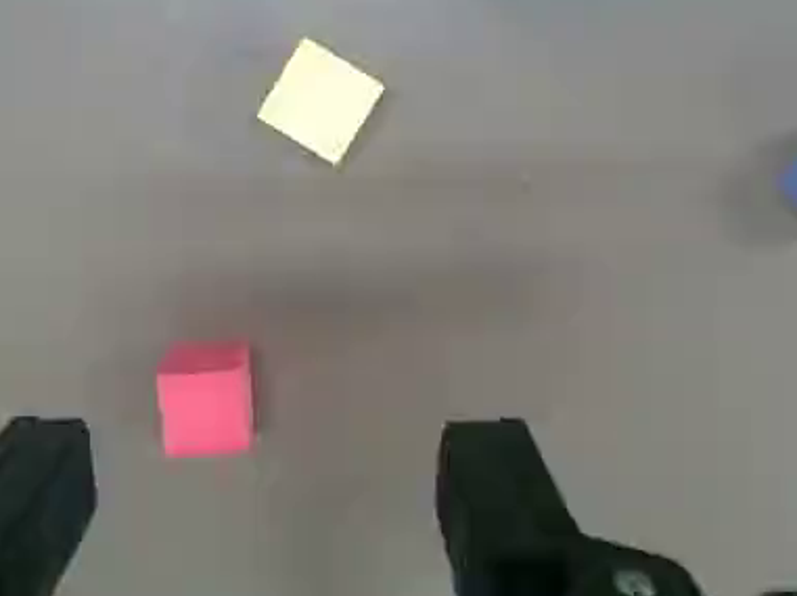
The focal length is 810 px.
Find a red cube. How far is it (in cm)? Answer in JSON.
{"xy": [206, 402], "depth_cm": 56.2}
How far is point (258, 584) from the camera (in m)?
0.652
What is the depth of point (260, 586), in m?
0.653
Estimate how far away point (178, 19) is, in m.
0.571
